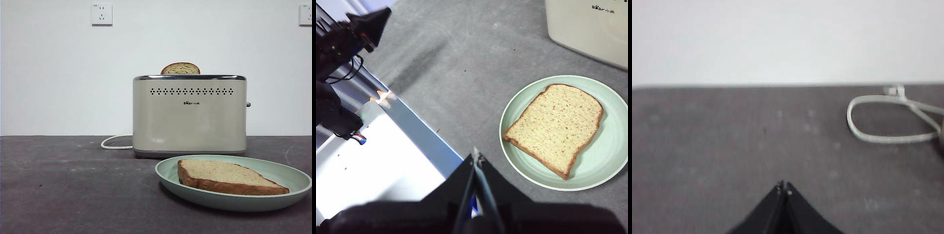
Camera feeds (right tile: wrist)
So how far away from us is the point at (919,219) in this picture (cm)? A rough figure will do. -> 33 cm
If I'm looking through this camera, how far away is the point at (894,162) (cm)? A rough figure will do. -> 44 cm
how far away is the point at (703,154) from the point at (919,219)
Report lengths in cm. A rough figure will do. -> 30 cm
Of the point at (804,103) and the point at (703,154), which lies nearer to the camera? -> the point at (703,154)
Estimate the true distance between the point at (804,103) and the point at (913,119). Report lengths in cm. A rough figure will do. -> 22 cm
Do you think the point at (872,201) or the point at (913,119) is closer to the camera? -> the point at (872,201)
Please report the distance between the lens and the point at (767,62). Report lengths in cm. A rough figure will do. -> 76 cm
